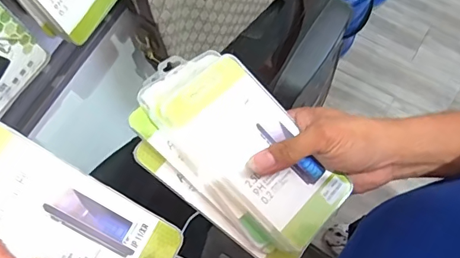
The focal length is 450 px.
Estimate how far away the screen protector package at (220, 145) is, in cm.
38.6
